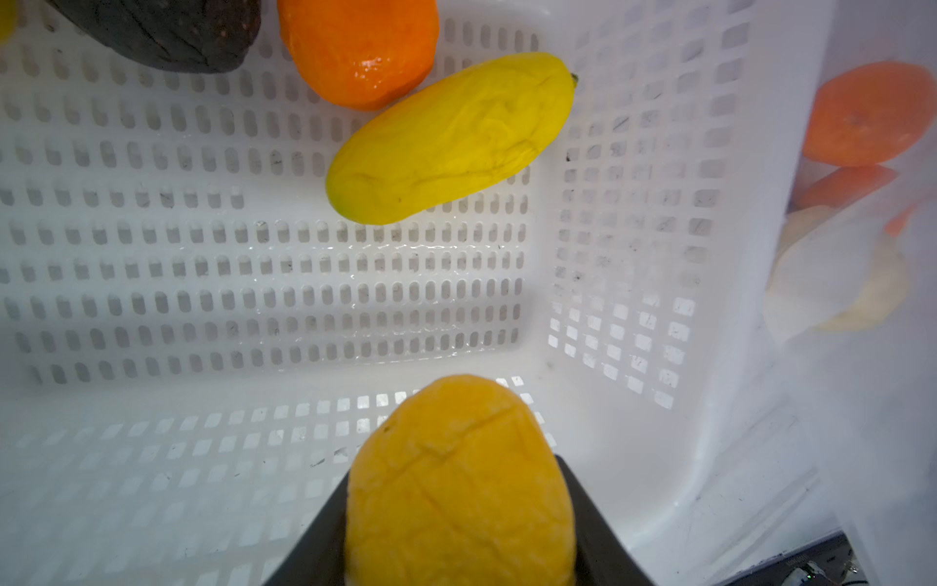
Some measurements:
> Which way must the white basket at (200, 302) move to reach the round yellow-orange fruit at (460, 505), left or right?
right
> Toward the round yellow-orange fruit at (460, 505) in the image: is the bright yellow elongated fruit at (466, 131) moved up or down?
down
> Which horizontal direction does the white basket at (200, 302) take toward the bright yellow elongated fruit at (466, 131) in this image, right or left?
right
> Take the bright yellow elongated fruit at (466, 131) as the reference point: in the frame, is the white basket at (200, 302) up or down from it?
down
> Relative to the white basket at (200, 302), is the round yellow-orange fruit at (460, 505) closer to or farther from the camera?
closer
> Using the bright yellow elongated fruit at (466, 131) as the baseline, is the round yellow-orange fruit at (460, 505) closer to the camera or farther from it?
closer
